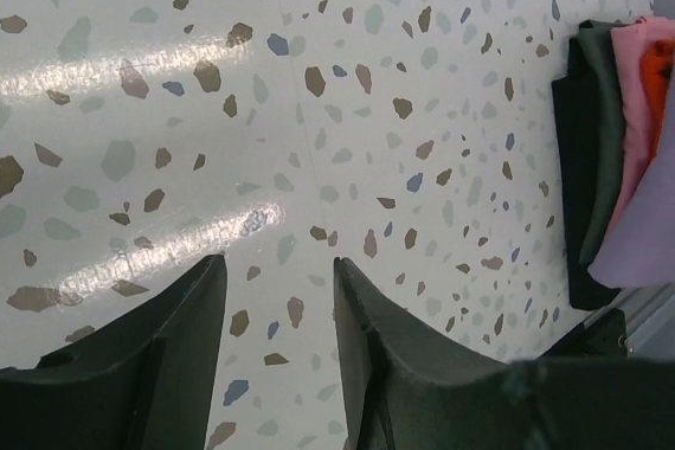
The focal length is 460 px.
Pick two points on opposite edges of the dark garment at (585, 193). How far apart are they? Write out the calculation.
Actual span ≈ 27.3 cm
Edge pixels: (573, 39), (595, 308)
Apparent span = √((595 - 573)² + (308 - 39)²) = 270 px
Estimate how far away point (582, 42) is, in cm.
42.9
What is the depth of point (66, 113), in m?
0.219
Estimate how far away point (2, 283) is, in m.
0.210
